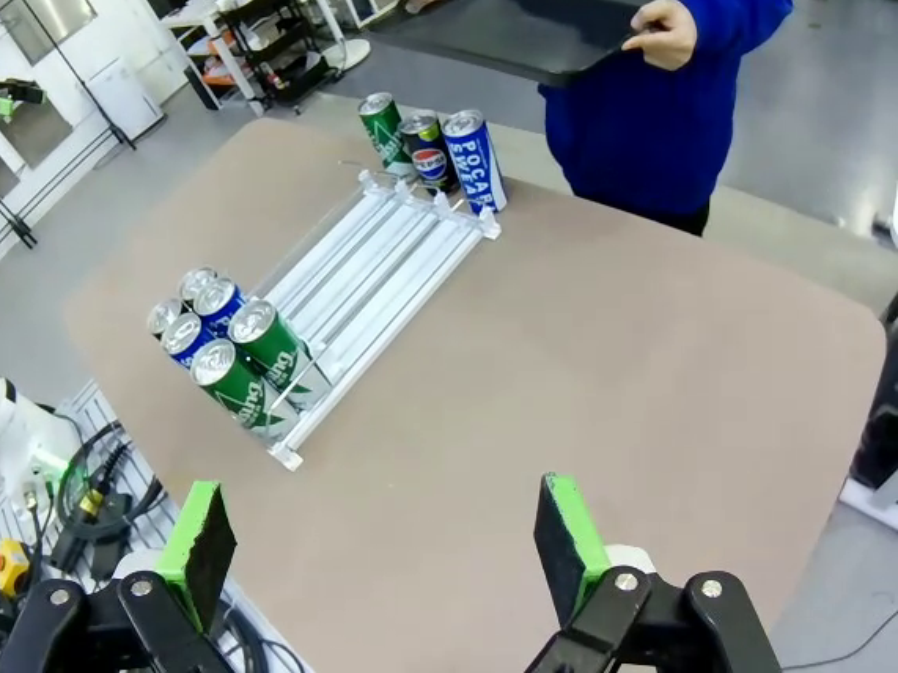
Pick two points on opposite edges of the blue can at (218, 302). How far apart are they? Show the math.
Actual size ≈ 5.5 cm
Edge pixels: (206, 327), (230, 281)
Size in pixels = sqrt((230 - 206)^2 + (327 - 281)^2) = 52 px
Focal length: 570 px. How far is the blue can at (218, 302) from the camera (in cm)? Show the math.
Depth = focal length * actual size / size in pixels = 570 * 5.5 / 52 = 60.3 cm
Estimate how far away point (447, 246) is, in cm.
70.2
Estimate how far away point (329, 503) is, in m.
0.547
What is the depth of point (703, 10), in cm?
49.6
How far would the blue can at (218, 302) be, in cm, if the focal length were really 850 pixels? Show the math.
Depth = focal length * actual size / size in pixels = 850 * 5.5 / 52 = 89.9 cm
